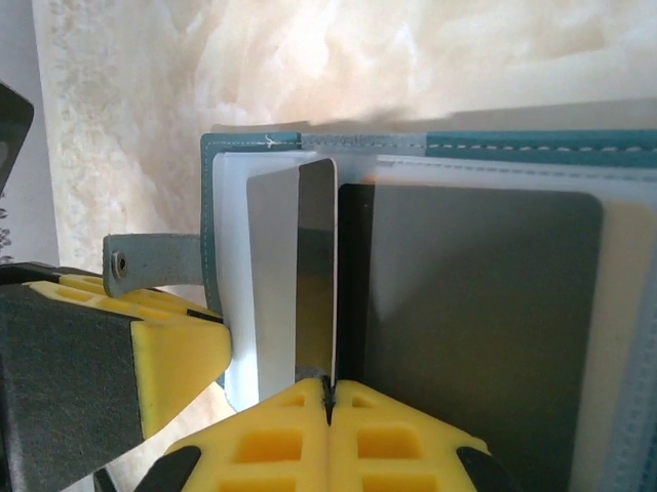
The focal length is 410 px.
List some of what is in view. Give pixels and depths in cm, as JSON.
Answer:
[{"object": "grey card", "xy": [316, 267], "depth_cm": 9.5}]

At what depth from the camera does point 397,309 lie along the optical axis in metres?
0.084

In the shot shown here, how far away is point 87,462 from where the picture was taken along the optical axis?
0.110 meters

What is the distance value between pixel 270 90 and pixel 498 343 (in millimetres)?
99

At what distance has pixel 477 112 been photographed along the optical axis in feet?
0.255

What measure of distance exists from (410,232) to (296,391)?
4.0 centimetres

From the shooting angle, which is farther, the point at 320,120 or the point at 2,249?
the point at 2,249

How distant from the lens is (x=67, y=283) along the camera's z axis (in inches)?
5.51

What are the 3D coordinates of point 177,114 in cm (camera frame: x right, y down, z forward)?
(-6.7, -6.0, 17.7)

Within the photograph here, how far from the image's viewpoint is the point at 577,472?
0.062 m

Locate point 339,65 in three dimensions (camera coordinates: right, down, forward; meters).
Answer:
(0.003, -0.047, 0.103)

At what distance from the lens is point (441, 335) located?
77 millimetres

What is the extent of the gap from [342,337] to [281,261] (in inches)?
1.09

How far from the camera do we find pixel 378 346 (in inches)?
3.47

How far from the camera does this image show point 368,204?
0.292 feet

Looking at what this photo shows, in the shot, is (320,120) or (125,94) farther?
(125,94)

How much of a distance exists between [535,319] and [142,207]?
215 mm

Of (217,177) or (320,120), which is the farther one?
(217,177)
